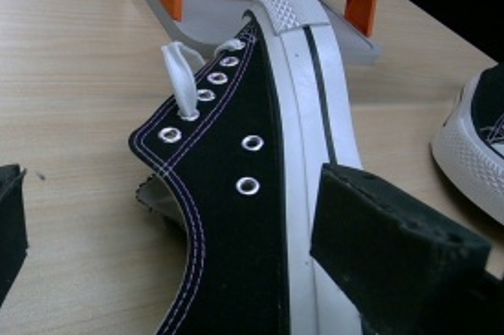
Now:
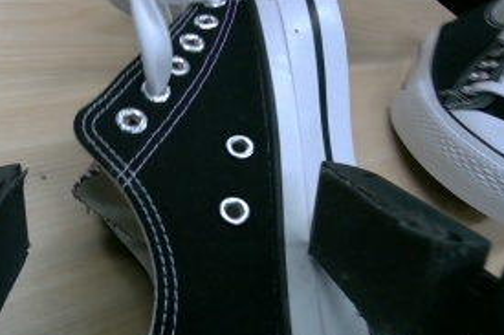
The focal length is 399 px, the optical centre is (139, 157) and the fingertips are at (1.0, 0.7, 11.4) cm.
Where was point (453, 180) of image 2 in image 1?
[494, 206]
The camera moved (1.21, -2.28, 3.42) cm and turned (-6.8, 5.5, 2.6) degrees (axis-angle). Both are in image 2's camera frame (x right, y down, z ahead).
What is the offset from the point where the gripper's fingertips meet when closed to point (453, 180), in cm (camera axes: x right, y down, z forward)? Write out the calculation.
Same point in image 1: (494, 206)
Lens distortion: small
Without the rotation = (494, 206) rotated by (6.8, -5.5, -2.6) degrees = (430, 143)
Shift in y = 143 - 180 = -37 px
Pixels from centre = 143 - 157 = -14 px
Depth = (focal length * move down - pixels from centre * move ahead) / shift = (399 * (-2.28) - (-14) * 3.42) / (-37) = (-909.72 - (-47.88)) / (-37) = -861.84 / (-37) = 23.3 cm
Right of the camera: about 18.5 cm
Down from the camera: about 1.3 cm
Offset = (right, down, depth) - fingertips = (18.5, 1.3, 23.3) - (1.0, 0.7, 11.4) = (17.5, 0.6, 11.9) cm
Would the fingertips close on that exact spot? no
